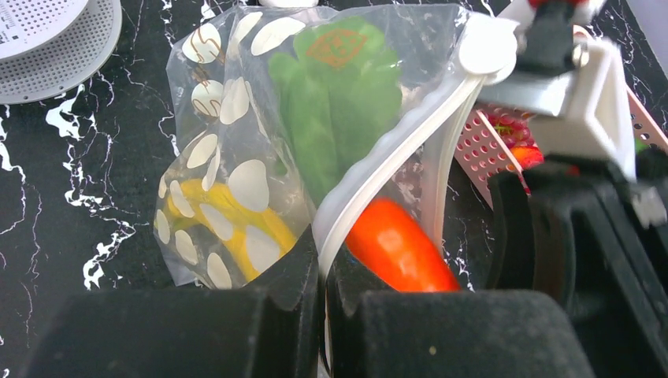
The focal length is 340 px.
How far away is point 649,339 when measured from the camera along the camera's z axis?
103 millimetres

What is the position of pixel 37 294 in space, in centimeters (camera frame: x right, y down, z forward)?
(-25.0, 8.8, 28.9)

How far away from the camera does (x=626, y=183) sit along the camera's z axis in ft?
0.35

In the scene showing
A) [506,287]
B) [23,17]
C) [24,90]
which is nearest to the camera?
[506,287]

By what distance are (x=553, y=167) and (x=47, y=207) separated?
383 millimetres

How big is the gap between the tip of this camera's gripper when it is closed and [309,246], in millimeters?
35

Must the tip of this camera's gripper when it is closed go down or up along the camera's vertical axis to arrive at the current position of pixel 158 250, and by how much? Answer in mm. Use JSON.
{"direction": "down", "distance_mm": 37}

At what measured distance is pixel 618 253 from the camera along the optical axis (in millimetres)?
102

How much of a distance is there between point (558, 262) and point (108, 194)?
0.35 m

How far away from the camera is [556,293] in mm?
111

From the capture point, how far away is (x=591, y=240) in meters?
0.10

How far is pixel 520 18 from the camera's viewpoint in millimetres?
118

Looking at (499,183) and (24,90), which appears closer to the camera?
(499,183)

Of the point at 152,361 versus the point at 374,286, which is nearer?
the point at 152,361

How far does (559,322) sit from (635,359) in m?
0.12

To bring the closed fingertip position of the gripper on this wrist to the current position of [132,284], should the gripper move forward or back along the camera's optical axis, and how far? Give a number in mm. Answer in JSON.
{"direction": "forward", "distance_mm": 159}

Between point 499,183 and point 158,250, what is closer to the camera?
point 499,183

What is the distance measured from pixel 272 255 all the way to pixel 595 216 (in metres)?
0.14

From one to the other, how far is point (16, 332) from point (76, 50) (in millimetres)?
256

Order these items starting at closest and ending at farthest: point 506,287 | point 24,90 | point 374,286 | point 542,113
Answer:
point 374,286 < point 542,113 < point 506,287 < point 24,90

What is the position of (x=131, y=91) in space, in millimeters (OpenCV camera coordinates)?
(-200, -102, 343)

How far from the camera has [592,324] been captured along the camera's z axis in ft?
0.37

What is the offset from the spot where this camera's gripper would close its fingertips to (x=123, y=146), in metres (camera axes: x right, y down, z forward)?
(-0.198, -0.062, 0.181)

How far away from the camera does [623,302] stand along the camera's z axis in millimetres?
105

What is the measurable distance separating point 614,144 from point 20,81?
42.7 cm

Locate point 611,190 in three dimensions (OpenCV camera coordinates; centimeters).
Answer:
(8.6, -0.1, 10.2)

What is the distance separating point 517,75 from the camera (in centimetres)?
11.8
